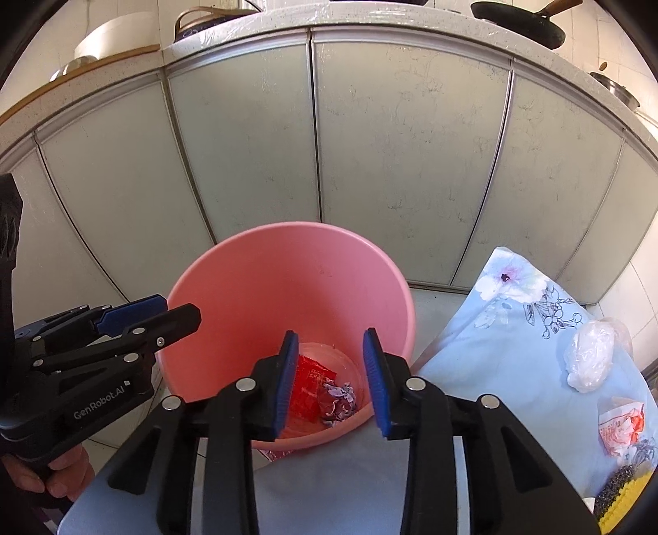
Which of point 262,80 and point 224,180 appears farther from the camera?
point 224,180

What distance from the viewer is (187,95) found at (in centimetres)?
42.6

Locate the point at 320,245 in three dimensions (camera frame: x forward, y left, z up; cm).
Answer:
(28.1, 1.0, 3.0)

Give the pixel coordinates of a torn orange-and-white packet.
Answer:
(620,426)

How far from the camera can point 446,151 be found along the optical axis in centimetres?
44.4

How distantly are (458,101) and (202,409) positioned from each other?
1.819 feet

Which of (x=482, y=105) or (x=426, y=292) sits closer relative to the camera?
(x=482, y=105)

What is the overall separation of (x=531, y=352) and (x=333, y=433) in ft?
0.585

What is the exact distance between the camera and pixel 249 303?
1.004ft

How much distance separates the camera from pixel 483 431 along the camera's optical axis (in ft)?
0.175

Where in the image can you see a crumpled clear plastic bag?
(592, 356)

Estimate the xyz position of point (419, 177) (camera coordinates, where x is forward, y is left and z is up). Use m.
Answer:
(0.504, -0.196, 0.208)

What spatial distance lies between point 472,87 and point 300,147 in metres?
0.389

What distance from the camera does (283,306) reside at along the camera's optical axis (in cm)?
34.6

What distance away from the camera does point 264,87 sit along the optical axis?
0.411 metres

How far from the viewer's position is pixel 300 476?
0.382 ft

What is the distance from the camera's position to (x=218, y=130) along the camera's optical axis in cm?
49.7

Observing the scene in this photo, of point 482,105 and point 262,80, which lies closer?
point 482,105

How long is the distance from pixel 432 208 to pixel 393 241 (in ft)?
0.472
